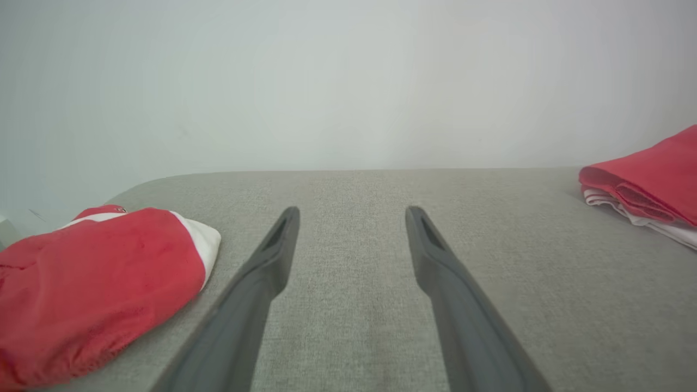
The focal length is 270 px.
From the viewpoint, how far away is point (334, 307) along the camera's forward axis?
7.10 inches

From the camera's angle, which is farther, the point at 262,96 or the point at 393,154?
the point at 393,154

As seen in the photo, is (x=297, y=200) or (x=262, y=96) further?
(x=262, y=96)

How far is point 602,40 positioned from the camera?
0.433m

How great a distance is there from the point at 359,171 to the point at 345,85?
19.5 centimetres

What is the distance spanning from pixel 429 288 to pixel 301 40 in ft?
1.559

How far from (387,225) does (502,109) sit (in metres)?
0.404

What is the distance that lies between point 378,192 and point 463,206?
9.5 cm

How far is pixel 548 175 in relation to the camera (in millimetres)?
360

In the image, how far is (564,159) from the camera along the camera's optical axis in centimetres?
54.3

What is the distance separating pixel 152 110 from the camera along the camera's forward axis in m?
0.482

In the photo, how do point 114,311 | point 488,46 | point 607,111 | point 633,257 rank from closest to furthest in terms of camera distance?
point 114,311 < point 633,257 < point 488,46 < point 607,111

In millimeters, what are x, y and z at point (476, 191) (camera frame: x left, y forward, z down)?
(-151, 311, -18)

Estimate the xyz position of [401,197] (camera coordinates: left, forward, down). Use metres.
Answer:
(-0.059, 0.298, -0.010)

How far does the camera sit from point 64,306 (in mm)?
138

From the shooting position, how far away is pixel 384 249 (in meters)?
0.225

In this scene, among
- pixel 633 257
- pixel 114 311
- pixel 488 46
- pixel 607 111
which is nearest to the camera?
pixel 114 311

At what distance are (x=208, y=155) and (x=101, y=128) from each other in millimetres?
213

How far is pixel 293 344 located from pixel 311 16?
0.472 m

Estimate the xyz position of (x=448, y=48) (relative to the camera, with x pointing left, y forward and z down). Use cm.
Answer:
(-17.0, 44.2, -27.1)

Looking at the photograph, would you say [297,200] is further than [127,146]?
No

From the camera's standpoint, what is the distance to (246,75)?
458 mm

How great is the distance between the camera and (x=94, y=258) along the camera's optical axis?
0.168 meters
